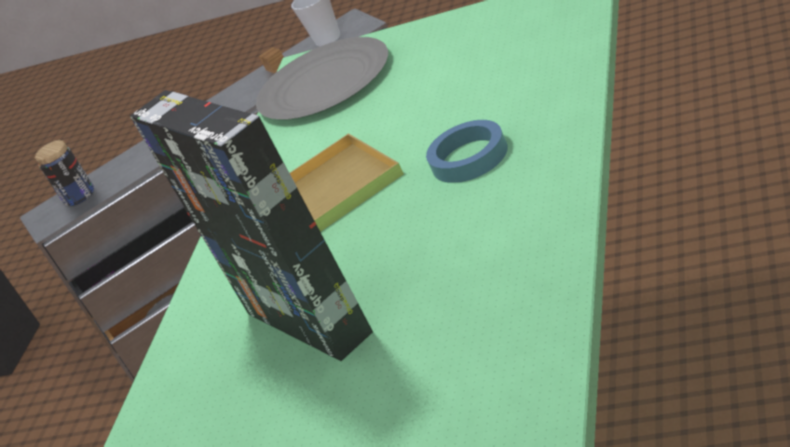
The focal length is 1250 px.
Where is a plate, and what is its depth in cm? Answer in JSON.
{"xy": [321, 77], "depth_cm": 197.6}
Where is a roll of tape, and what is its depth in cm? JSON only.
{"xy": [471, 163], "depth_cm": 156.4}
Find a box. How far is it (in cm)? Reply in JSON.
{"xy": [253, 220], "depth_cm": 129.4}
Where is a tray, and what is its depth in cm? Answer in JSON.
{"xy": [343, 178], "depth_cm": 169.9}
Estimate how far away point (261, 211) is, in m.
1.273
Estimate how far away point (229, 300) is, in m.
1.571
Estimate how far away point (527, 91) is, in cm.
169.9
